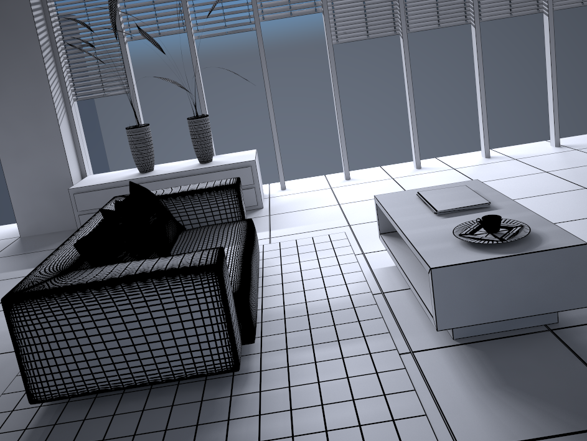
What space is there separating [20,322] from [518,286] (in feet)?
6.61

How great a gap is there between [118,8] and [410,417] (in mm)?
4479

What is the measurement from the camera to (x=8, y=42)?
15.5 feet

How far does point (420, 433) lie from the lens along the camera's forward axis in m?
1.94

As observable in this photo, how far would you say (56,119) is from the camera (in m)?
4.96

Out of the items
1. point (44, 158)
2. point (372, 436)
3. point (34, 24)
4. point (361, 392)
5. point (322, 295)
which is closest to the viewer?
point (372, 436)

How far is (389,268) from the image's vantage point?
3285mm

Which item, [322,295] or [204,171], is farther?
[204,171]

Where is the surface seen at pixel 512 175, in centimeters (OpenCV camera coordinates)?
(191, -40, 478)

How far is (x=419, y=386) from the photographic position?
2.18m

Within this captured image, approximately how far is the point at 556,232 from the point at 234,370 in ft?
4.93

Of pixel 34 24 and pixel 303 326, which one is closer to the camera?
pixel 303 326

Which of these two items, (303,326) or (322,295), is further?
(322,295)

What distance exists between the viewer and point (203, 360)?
2.31 metres

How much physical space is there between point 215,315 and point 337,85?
3.51 meters

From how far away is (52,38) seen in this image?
4.99 m

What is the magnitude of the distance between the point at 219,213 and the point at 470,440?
2160 mm

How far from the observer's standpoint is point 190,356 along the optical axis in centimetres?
231

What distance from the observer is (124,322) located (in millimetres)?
2251

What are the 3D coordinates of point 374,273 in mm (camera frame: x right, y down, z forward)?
(471, 306, 3243)

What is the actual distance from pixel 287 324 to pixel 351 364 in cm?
51

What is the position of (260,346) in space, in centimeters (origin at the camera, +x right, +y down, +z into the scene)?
(-15, 59, 264)

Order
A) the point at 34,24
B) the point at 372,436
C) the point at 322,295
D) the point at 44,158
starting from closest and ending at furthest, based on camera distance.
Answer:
the point at 372,436 < the point at 322,295 < the point at 34,24 < the point at 44,158
